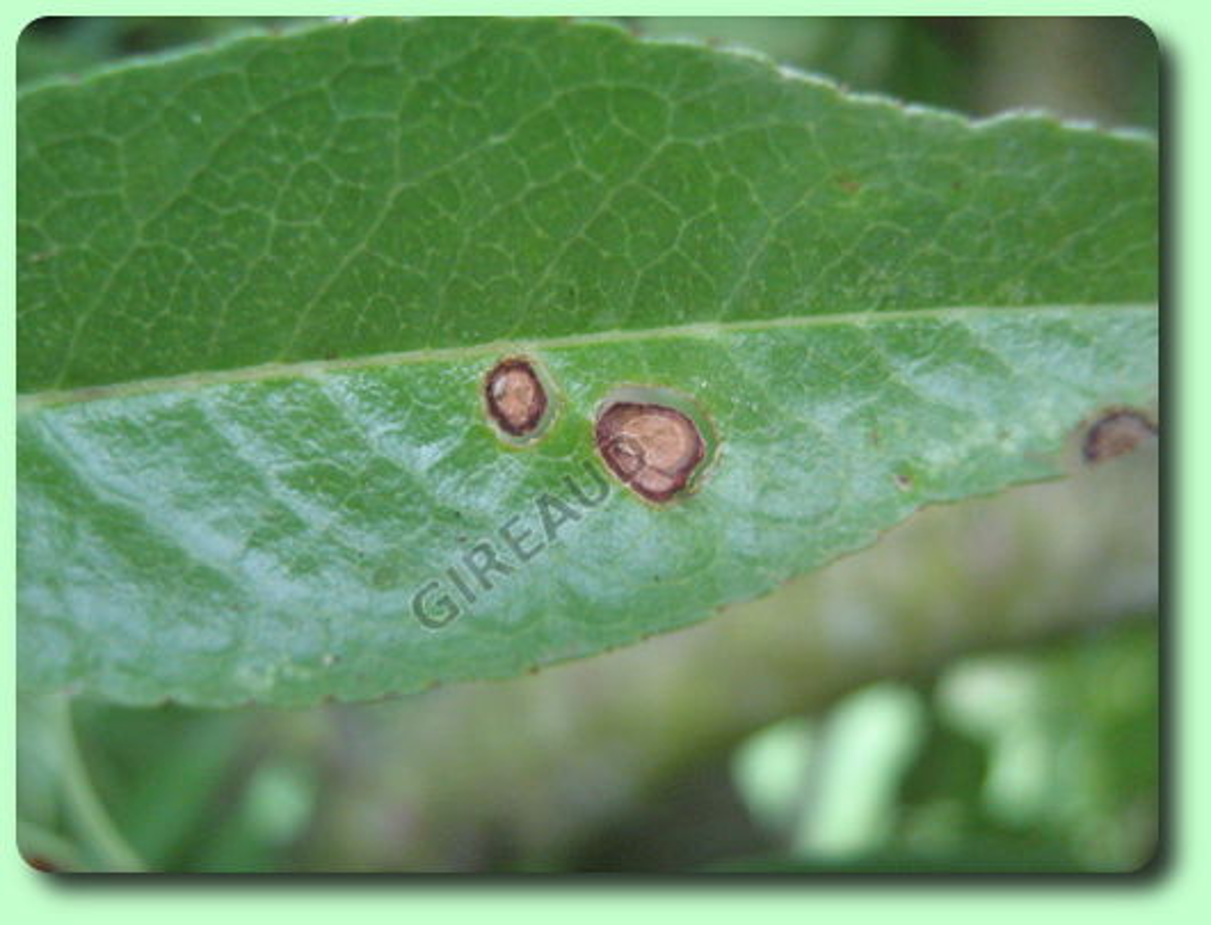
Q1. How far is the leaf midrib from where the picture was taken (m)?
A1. 0.10

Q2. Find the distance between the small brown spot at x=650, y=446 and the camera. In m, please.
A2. 0.10

